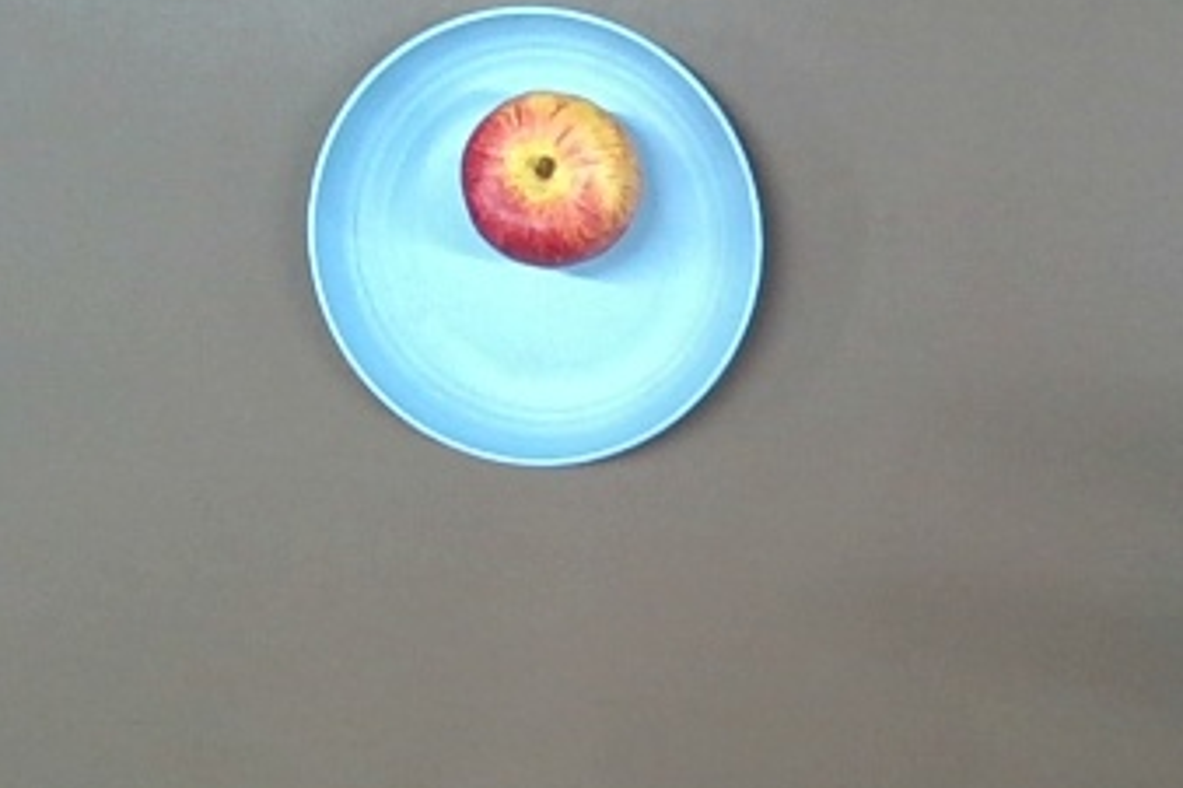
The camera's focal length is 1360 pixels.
is the small red-and-yellow apple located at [547, 173] thinner than 0.036 metres across
True or false? Answer: false
How much distance separates the camera from the blue plate located at [533, 365]? Tell me briefly. Answer: The blue plate located at [533, 365] lies at roughly 0.611 metres from the camera.
I'm about to grab the blue plate located at [533, 365]. How wide is it? Tell me briefly. Answer: The real width of the blue plate located at [533, 365] is roughly 0.197 metres.
